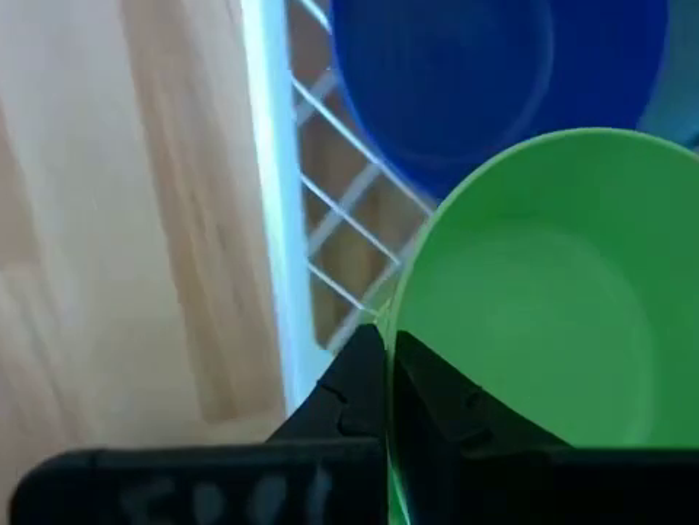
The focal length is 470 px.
pixel x=552, y=215 distance to camera:
132 mm.
pixel x=583, y=400 / pixel x=637, y=438 distance:
19 mm.
pixel x=602, y=245-pixel x=15, y=270 closer to camera:
Pixel x=602, y=245.
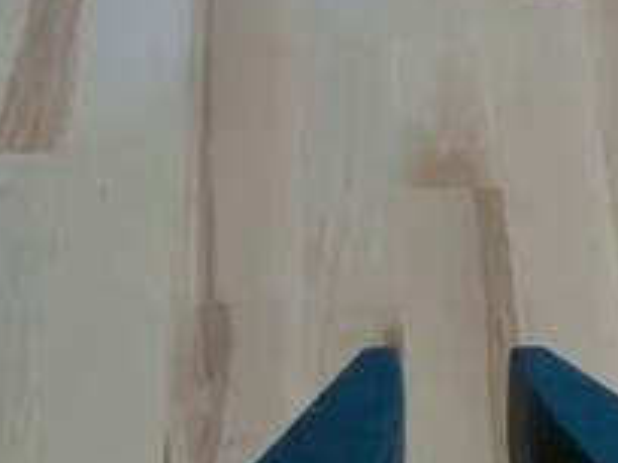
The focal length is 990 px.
pixel x=583, y=13 distance to camera:
432 mm.
pixel x=131, y=337 / pixel x=34, y=101 distance:
111 mm.
